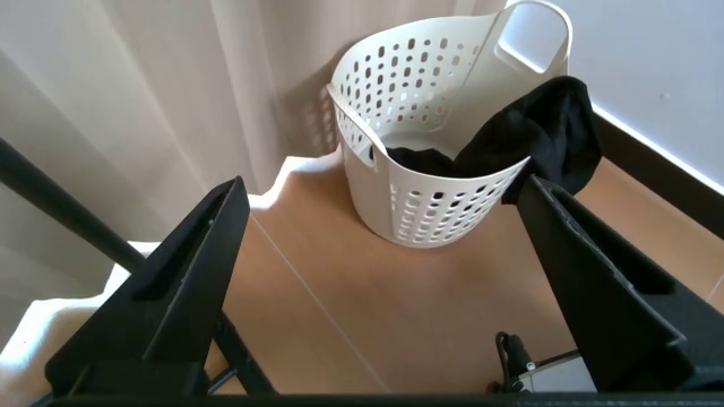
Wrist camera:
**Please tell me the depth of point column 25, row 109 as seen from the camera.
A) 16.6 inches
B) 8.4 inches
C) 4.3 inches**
A

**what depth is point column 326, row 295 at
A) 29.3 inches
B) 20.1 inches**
A

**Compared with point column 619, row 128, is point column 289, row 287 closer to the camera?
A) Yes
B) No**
A

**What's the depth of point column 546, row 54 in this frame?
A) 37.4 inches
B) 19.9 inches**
A

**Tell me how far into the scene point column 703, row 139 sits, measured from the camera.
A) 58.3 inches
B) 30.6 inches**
B

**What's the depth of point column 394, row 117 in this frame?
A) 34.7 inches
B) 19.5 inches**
A

